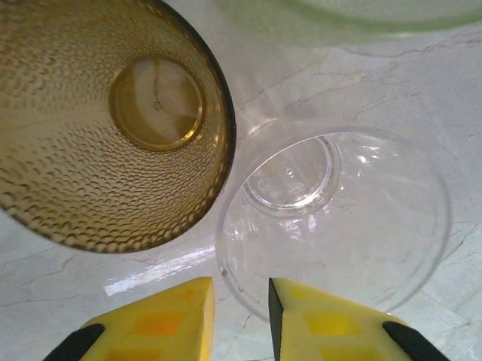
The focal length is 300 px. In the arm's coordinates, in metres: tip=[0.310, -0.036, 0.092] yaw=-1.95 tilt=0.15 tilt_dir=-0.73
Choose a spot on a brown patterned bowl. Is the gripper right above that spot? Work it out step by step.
Brown patterned bowl: at (117, 125)
Going straight down, the gripper lands at: (233, 199)
Gap right in the image ≈ -0.056 m
Gap up in the image ≈ 0.044 m
Image right, in the arm's axes = (cos(yaw), sin(yaw)) = (cos(-1.95), sin(-1.95)) = (-0.370, -0.929)
Image up, in the arm's axes = (-sin(yaw), cos(yaw)) = (0.929, -0.370)
Move = gap right × image right + gap up × image up = -0.056 × (-0.370, -0.929) + 0.044 × (0.929, -0.370) = (0.062, 0.036) m
New position = tip + move = (0.310, -0.036) + (0.062, 0.036) = (0.372, 0.000) m
Distance to move = √(0.062² + 0.036²) = 0.072 m
Lined up (within 0.02 m)? 0.072 ≥ 0.02, so no
